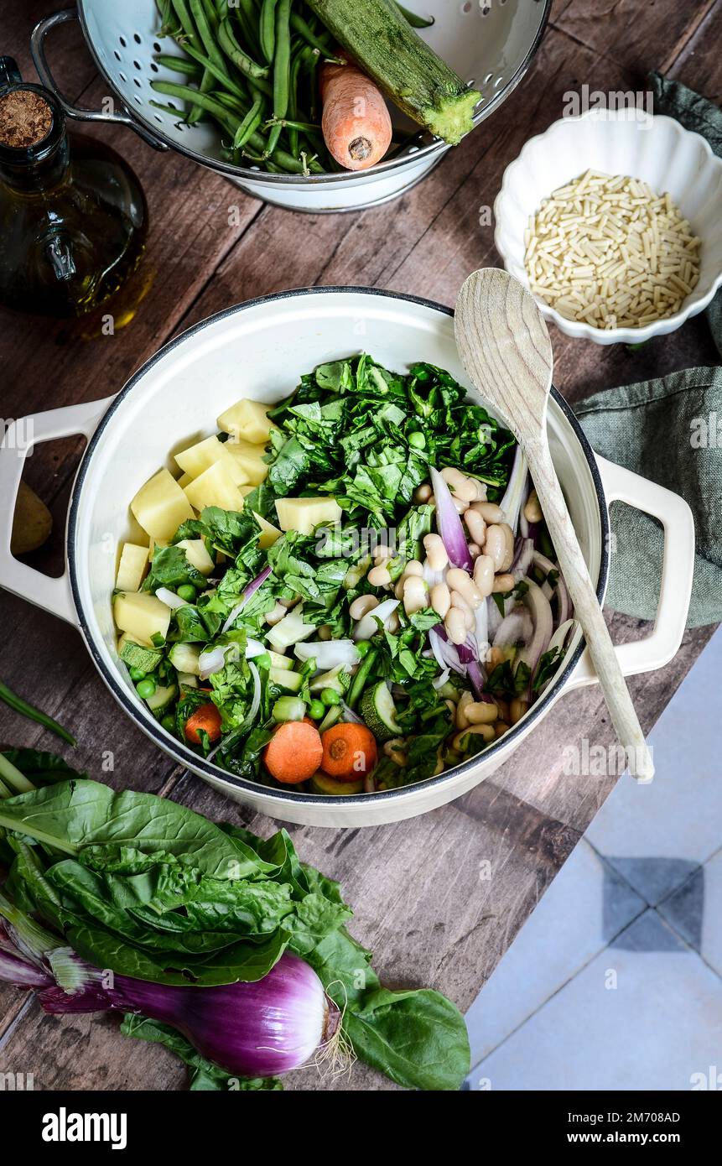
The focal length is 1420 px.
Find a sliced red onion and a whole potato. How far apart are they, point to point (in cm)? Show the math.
Sliced red onion: at (450, 525), depth ≈ 81.1 cm
Whole potato: at (29, 523), depth ≈ 84.2 cm
Offset across the image ≈ 24.8 cm
Depth offset = 84.2 − 81.1 = 3.1 cm
Straight-line distance = √(offset across the image² + depth offset²) = √(24.8² + 3.1²) = 25.0 cm
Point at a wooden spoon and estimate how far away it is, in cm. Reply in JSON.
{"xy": [522, 403], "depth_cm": 76.6}
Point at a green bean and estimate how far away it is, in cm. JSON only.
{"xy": [199, 101], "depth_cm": 83.5}
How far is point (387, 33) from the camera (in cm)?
79.9
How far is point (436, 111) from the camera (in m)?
0.780
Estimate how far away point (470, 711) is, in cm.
78.2
